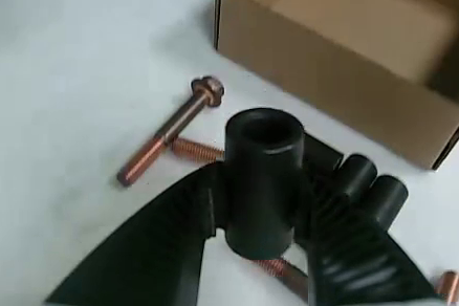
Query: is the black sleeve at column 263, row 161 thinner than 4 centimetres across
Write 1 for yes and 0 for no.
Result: 1
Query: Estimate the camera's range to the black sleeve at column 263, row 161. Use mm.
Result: around 115 millimetres
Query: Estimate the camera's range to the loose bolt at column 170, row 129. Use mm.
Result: around 249 millimetres
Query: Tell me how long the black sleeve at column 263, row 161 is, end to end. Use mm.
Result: around 42 millimetres
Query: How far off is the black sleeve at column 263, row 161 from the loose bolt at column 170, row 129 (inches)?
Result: around 5.7 inches
